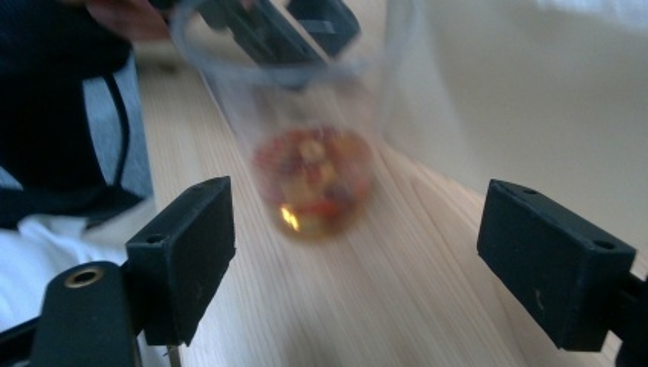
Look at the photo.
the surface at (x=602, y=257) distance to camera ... 6.2 cm
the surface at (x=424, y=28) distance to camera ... 13.2 cm
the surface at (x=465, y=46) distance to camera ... 12.3 cm
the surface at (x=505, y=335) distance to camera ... 12.6 cm
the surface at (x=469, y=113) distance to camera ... 13.9 cm
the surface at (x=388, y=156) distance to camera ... 18.6 cm
